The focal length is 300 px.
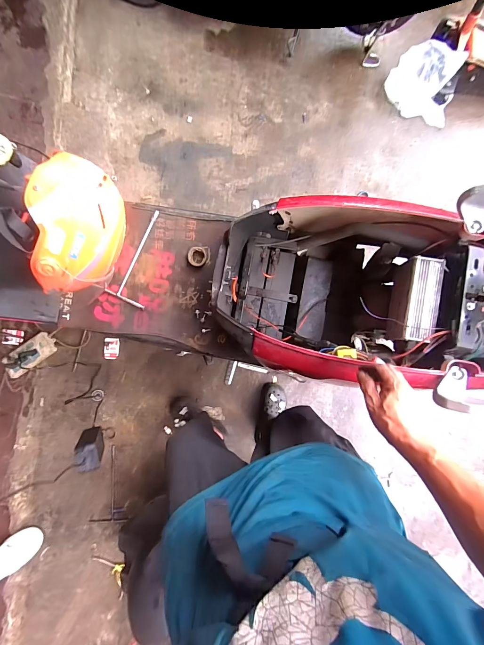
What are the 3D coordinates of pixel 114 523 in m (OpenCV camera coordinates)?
(-0.480, 0.757, 1.144)

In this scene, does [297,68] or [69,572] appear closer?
[69,572]

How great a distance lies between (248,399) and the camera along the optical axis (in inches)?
47.93

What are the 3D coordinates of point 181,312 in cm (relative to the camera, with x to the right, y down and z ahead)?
(-16.8, -2.8, 83.8)

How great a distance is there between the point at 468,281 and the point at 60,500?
1440 mm

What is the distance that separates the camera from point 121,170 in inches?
50.25

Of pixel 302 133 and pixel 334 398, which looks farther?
pixel 302 133

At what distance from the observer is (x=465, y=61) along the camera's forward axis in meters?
1.198

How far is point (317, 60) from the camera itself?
1339mm

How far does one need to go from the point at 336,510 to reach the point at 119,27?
1891mm

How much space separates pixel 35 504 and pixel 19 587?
0.952ft

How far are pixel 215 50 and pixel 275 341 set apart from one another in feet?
4.635

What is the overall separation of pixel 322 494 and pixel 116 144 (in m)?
1.450

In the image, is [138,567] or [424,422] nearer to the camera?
[138,567]

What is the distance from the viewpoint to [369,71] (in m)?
1.359

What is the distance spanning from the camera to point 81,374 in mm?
1180

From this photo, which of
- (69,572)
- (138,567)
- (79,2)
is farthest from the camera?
(79,2)

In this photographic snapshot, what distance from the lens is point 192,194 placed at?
127.5cm

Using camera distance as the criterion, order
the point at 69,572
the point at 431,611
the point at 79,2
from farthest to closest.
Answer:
1. the point at 79,2
2. the point at 69,572
3. the point at 431,611

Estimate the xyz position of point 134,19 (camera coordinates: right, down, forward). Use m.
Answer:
(-0.468, -1.319, 1.319)

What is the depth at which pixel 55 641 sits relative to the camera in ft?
3.629

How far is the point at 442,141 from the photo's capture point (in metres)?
1.344

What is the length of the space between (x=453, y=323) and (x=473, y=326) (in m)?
0.031
